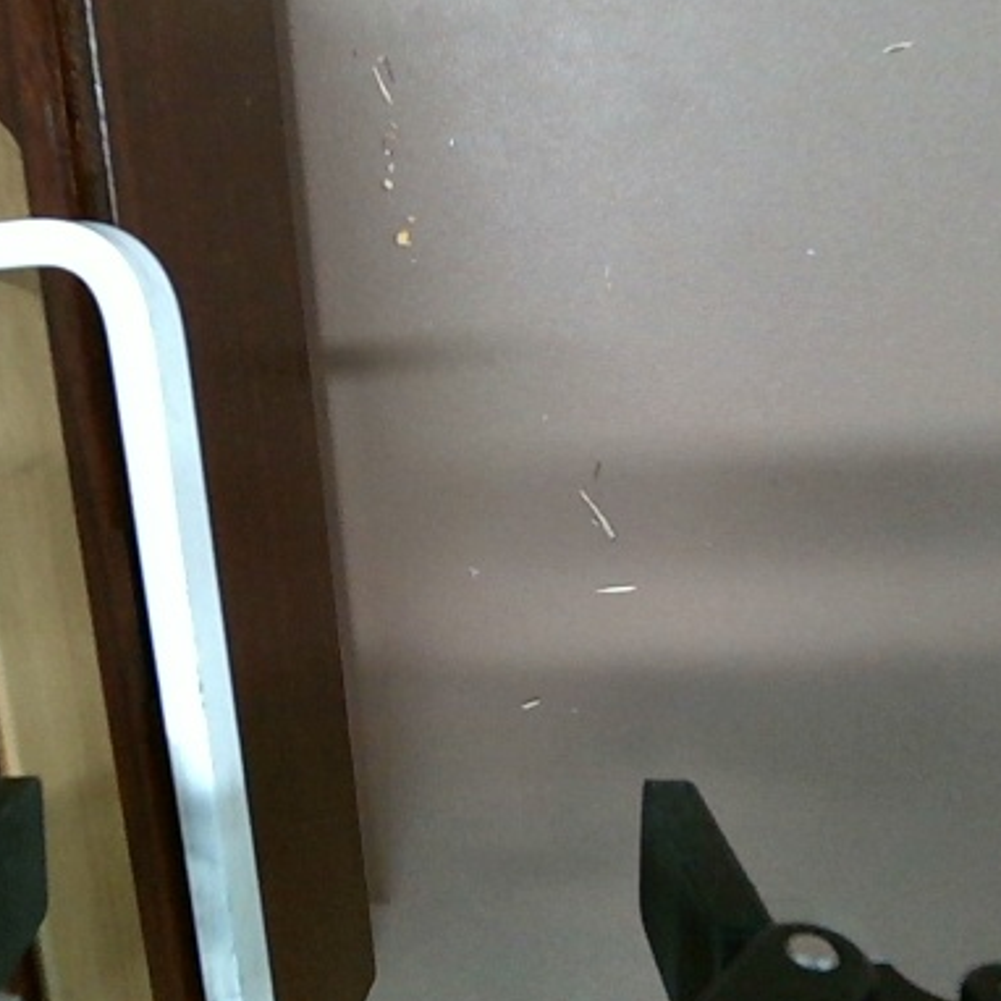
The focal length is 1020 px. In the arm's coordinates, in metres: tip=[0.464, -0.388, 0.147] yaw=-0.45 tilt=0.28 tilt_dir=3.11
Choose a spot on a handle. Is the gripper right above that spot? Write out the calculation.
Handle: pixel (129, 284)
Where the gripper would land: (505, 521)
Offset right in the picture ≈ -0.033 m
Offset up in the picture ≈ 0.083 m
Picture right, in the arm's axes = (cos(yaw), sin(yaw)) = (cos(-0.45), sin(-0.45)) = (0.900, -0.435)
Picture up, in the arm's axes = (-sin(yaw), cos(yaw)) = (0.435, 0.900)
Move = offset right × picture right + offset up × picture up = -0.033 × (0.900, -0.435) + 0.083 × (0.435, 0.900) = (0.006, 0.089) m
Target = tip + move = (0.464, -0.388) + (0.006, 0.089) = (0.470, -0.299) m
Length of the move = √(0.006² + 0.089²) = 0.089 m
Lined up (within 0.02 m)? 0.089 ≥ 0.02, so no
